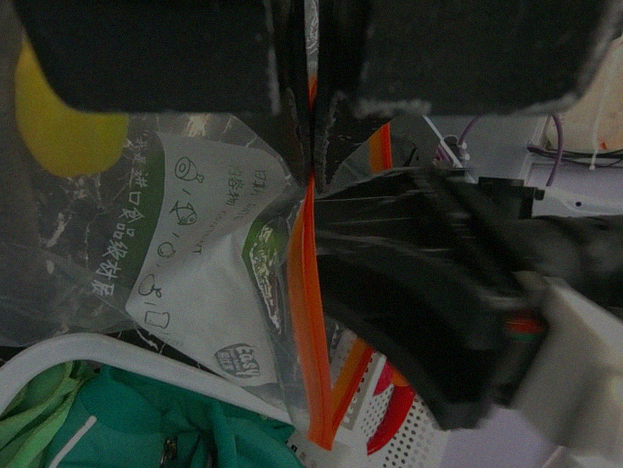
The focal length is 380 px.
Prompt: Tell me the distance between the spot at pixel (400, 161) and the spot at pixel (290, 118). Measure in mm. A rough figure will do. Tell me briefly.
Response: Roughly 440 mm in a straight line.

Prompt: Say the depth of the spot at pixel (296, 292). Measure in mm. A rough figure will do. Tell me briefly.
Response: The camera is 131 mm from the spot at pixel (296, 292).

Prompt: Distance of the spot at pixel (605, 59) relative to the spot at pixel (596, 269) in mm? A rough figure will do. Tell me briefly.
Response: Approximately 830 mm.

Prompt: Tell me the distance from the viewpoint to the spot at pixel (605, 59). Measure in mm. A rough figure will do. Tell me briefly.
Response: About 744 mm from the camera.

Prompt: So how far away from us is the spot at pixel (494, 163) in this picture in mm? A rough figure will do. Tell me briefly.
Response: Around 683 mm.

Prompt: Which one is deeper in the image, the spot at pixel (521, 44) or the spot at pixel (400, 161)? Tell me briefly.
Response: The spot at pixel (400, 161), it's more distant.

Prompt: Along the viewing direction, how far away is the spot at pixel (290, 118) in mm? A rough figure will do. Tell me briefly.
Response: Maybe 82 mm.

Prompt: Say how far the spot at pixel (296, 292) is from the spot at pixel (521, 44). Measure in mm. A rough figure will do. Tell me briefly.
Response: 109 mm or so.

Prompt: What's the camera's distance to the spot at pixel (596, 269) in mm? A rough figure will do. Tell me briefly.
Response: Close to 156 mm.

